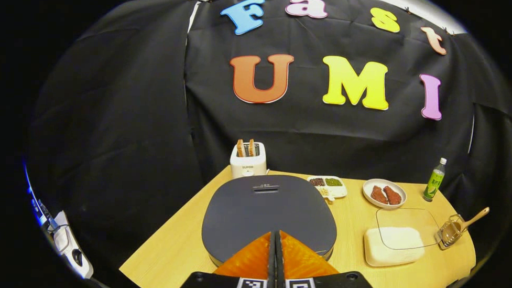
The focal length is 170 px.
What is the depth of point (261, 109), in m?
0.774
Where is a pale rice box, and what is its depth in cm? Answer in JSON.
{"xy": [392, 244], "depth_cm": 29.7}
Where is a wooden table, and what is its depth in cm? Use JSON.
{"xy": [177, 246], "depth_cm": 33.0}
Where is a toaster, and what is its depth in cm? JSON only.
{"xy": [248, 161], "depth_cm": 54.4}
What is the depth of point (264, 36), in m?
0.610
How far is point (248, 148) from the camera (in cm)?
61.0
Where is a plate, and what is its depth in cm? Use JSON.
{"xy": [384, 194], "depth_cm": 59.2}
